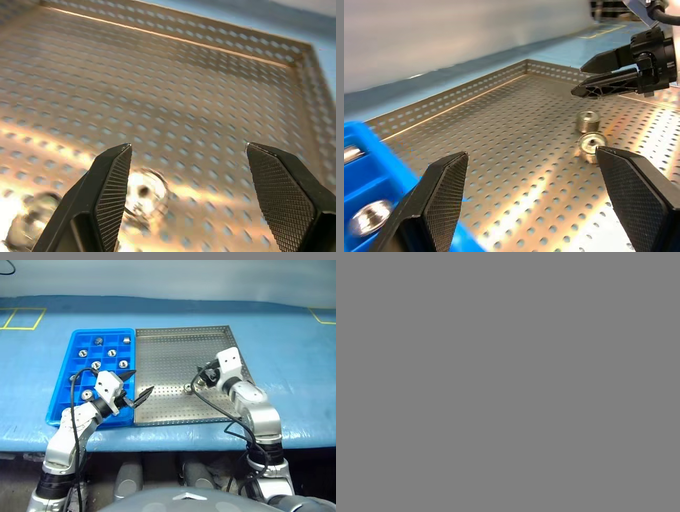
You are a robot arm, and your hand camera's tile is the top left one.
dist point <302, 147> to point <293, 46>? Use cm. approximately 16.2 cm
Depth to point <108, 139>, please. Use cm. approximately 20.9 cm
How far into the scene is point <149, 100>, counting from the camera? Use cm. approximately 24.9 cm
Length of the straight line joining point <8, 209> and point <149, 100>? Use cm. approximately 16.5 cm
